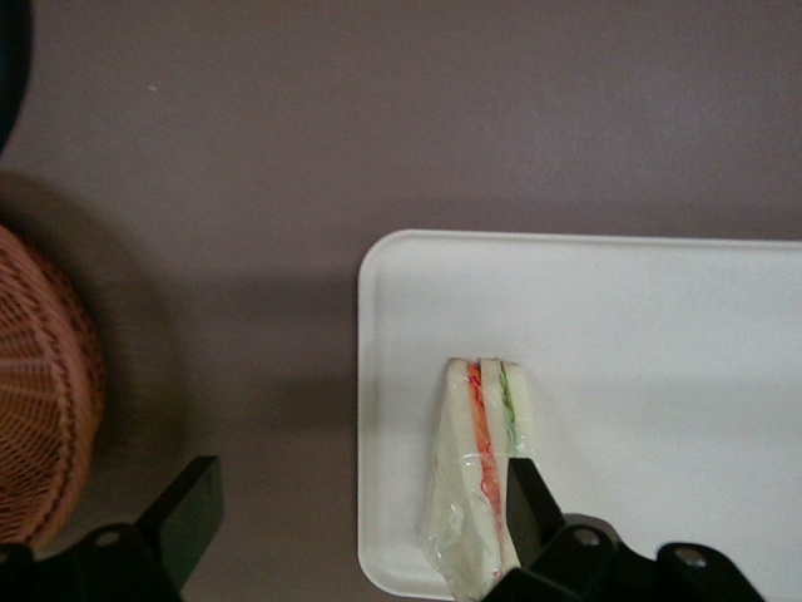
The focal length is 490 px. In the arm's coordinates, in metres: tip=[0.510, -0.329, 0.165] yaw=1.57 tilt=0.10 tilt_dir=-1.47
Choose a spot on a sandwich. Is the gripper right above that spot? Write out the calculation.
Sandwich: pixel (481, 483)
Where the gripper would land: (410, 342)
Error right in the picture ≈ 0.045 m
Error up in the picture ≈ -0.066 m
Picture right, in the arm's axes = (cos(yaw), sin(yaw)) = (cos(1.57), sin(1.57)) = (0.001, 1.000)
Picture up, in the arm's axes = (-sin(yaw), cos(yaw)) = (-1.000, 0.001)
Move = error right × picture right + error up × picture up = 0.045 × (0.001, 1.000) + (-0.066) × (-1.000, 0.001) = (0.066, 0.045) m
Target = tip + move = (0.510, -0.329) + (0.066, 0.045) = (0.576, -0.284) m
Length of the move = √(0.066² + 0.045²) = 0.080 m
Lined up (within 0.02 m)? 0.080 ≥ 0.02, so no
